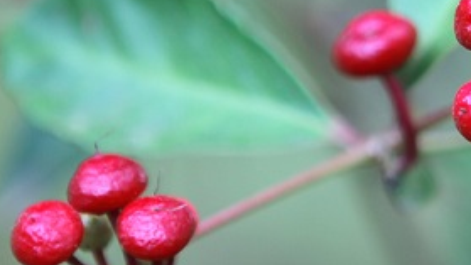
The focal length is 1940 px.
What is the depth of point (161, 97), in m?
0.17
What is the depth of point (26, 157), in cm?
20.7
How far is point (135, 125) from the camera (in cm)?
16.9
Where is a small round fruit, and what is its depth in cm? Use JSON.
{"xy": [373, 44], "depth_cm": 15.4}
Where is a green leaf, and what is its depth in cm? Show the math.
Position in the image: (152, 73)
Edge pixels: (4, 39), (328, 113)
Size in the image = √((328 − 4)² + (113 − 39)²) = 332 px
Physical size ≈ 3.0 cm
Depth = focal length × physical size / size in the image = 1940 × 3.0 / 332 = 17.5 cm
